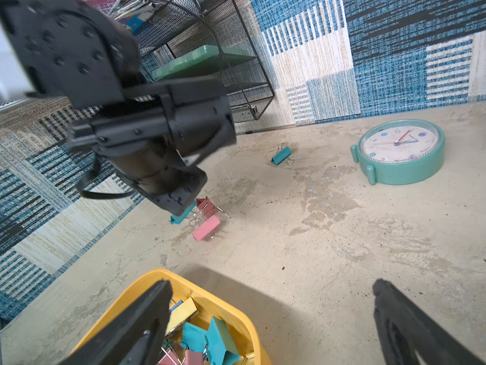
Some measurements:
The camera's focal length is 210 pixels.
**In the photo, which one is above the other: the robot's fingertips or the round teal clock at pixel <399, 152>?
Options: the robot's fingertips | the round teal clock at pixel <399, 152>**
the round teal clock at pixel <399, 152>

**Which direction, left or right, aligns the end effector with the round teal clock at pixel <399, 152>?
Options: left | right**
right

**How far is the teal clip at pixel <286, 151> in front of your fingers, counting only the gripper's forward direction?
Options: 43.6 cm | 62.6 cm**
43.6 cm

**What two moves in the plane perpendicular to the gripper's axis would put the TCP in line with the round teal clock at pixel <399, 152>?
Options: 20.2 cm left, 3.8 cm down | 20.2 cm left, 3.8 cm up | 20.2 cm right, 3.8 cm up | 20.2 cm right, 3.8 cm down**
20.2 cm right, 3.8 cm down

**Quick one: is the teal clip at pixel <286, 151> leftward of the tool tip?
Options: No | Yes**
No

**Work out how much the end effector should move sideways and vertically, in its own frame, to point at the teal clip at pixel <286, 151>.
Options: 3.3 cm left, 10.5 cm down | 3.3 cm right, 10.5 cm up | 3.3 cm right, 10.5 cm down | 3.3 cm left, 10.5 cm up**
3.3 cm right, 10.5 cm down

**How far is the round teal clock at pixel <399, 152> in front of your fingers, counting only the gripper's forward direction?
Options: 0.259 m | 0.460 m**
0.259 m

